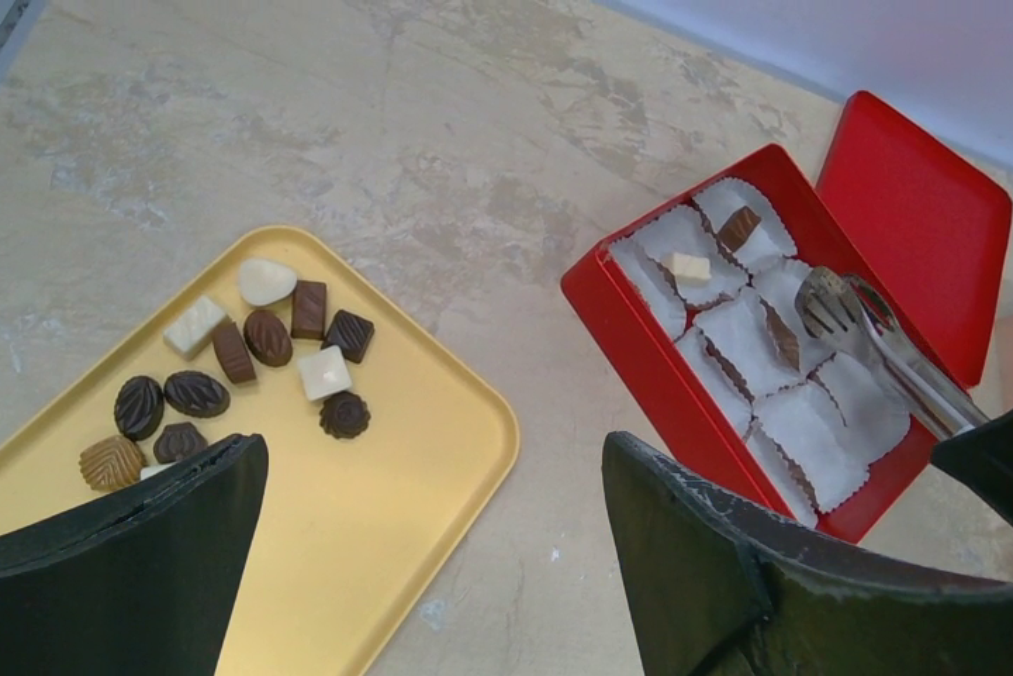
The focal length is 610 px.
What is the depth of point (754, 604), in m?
0.073
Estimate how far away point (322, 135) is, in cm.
42.6
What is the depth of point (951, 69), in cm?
57.8
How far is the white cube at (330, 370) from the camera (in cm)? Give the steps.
Physical span ≈ 2.6 cm
Edge pixels: (303, 380), (346, 365)
Span in pixels = √((346 - 303)² + (380 - 365)²) = 46 px
Depth = focal length · physical span / span in pixels = 610 · 2.6 / 46 = 34.5 cm
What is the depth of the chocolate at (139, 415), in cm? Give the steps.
Physical span ≈ 3.4 cm
Edge pixels: (139, 376), (139, 440)
Span in pixels = 440 - 376 = 64 px
Depth = focal length · physical span / span in pixels = 610 · 3.4 / 64 = 32.4 cm
